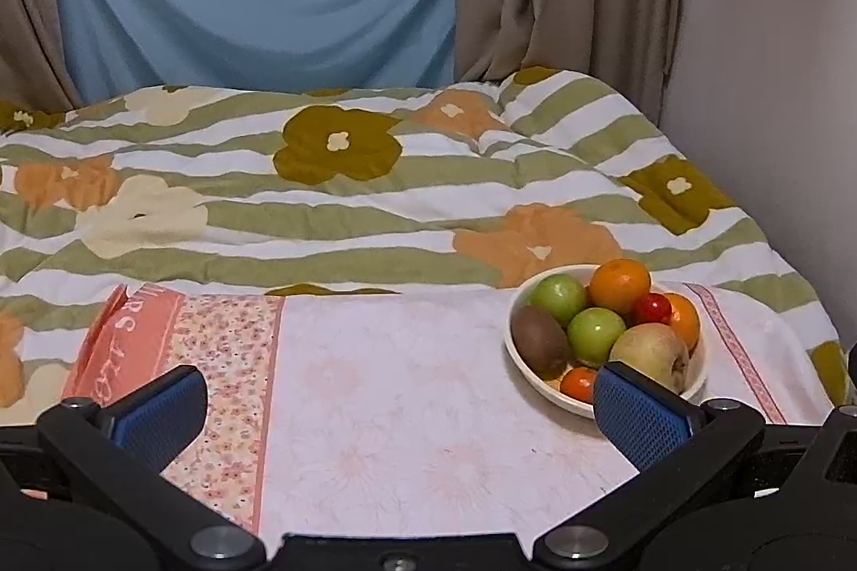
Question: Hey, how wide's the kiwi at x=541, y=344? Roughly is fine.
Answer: The real-world width of the kiwi at x=541, y=344 is close to 5 cm.

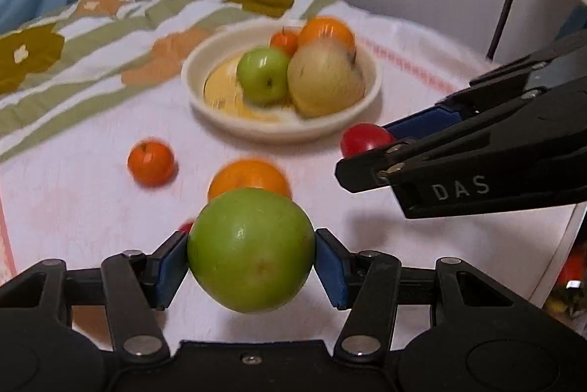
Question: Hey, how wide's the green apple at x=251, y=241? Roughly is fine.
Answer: The real-world width of the green apple at x=251, y=241 is close to 5 cm.

